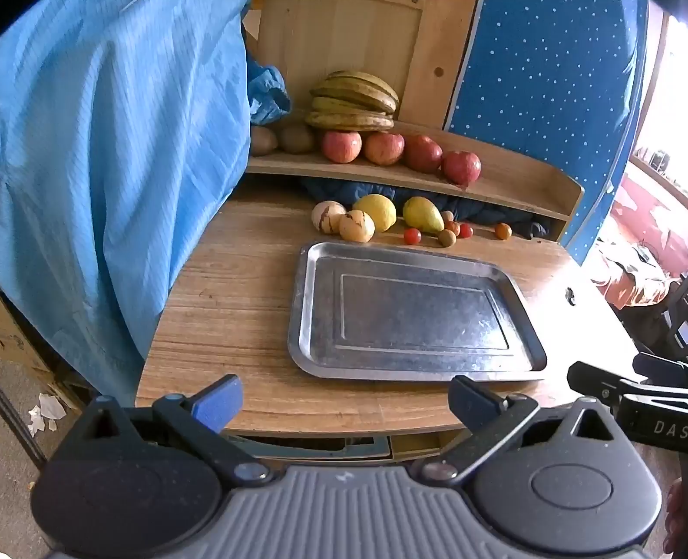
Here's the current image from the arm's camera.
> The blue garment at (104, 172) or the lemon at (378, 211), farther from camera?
The lemon
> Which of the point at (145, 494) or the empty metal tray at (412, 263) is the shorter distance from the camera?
The point at (145, 494)
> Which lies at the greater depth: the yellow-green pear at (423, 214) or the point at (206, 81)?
The yellow-green pear at (423, 214)
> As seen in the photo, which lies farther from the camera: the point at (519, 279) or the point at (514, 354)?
The point at (519, 279)
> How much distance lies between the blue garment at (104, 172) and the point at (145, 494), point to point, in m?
0.320 metres
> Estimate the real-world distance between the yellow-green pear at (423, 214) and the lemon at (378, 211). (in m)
0.078 metres
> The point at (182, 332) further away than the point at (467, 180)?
No
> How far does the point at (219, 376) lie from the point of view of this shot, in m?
0.264 metres
